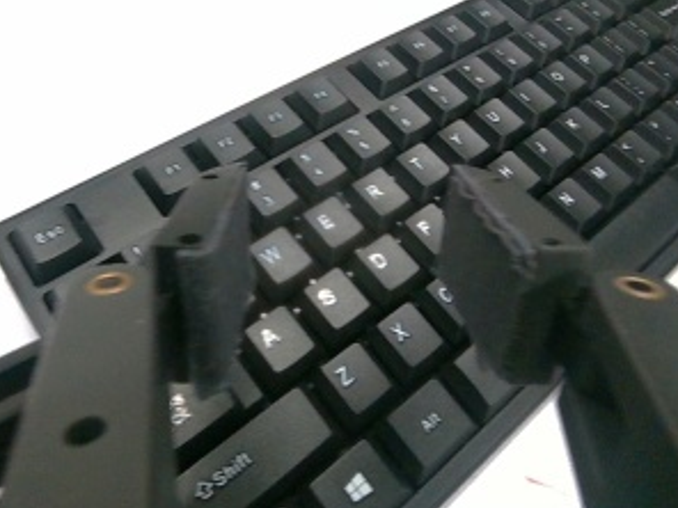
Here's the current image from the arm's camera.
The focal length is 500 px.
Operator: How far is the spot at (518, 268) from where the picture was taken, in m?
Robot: Roughly 0.082 meters.
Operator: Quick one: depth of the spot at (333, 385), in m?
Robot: Roughly 0.122 meters.
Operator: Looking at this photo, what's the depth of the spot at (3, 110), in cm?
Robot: Roughly 16.9 centimeters.
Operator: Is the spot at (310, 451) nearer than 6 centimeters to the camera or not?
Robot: No.
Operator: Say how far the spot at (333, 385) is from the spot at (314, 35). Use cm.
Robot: Roughly 15.8 centimeters.
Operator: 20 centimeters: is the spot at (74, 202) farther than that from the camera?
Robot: No.
